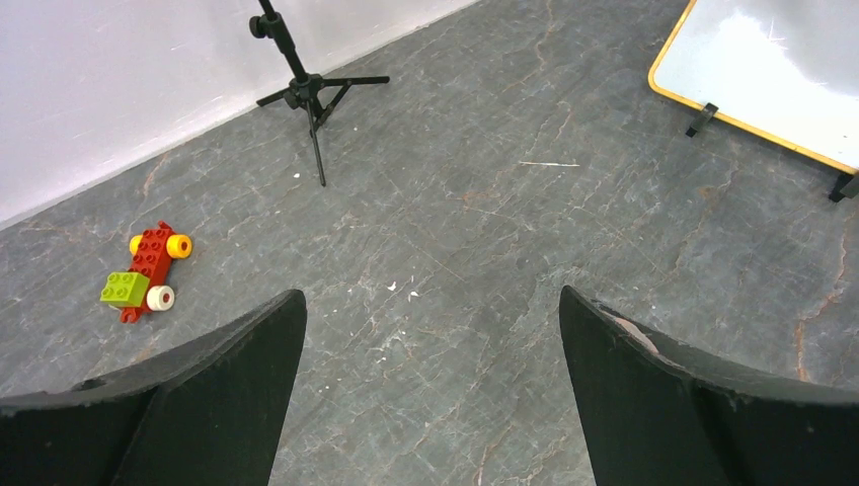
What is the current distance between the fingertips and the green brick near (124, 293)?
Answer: approximately 43.1 centimeters
